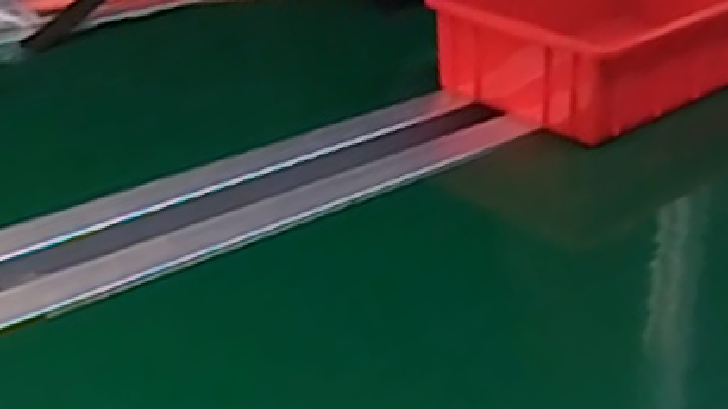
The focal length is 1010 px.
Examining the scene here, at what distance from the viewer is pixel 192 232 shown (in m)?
0.728

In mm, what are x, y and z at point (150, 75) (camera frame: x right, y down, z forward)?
(-257, -156, 1275)

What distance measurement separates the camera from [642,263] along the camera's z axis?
3.958ft

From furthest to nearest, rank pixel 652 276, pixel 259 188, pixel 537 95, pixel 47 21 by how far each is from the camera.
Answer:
pixel 652 276
pixel 47 21
pixel 537 95
pixel 259 188

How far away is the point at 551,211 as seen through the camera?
35.66 inches

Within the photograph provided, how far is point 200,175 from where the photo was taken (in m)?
0.794

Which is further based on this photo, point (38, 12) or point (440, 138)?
point (38, 12)

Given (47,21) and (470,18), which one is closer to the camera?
(470,18)

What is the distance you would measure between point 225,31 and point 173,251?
0.650 meters

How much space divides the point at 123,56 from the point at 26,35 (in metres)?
0.142

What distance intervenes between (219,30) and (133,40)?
11.7cm

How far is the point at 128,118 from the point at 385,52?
36.4 cm

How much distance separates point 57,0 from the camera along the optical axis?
1175mm

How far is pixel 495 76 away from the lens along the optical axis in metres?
0.887

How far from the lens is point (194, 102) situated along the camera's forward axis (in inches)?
52.27

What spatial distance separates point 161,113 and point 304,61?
0.667ft

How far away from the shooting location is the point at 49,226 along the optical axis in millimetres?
773

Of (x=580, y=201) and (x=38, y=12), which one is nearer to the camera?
(x=580, y=201)

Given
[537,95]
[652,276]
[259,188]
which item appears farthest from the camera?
[652,276]

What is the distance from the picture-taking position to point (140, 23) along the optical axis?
4.036 feet

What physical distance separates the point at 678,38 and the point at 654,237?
1.468ft

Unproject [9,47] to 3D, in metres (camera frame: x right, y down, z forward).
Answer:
(-0.372, -0.163, 1.117)

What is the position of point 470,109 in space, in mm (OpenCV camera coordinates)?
(95, -84, 904)
